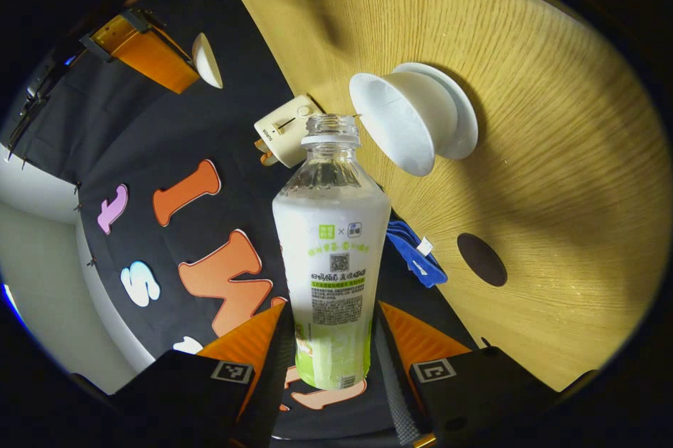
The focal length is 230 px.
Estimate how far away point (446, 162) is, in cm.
18.1
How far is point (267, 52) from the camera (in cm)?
53.3
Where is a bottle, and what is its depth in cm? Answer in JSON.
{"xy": [331, 247], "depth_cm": 9.1}
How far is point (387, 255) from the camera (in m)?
0.614
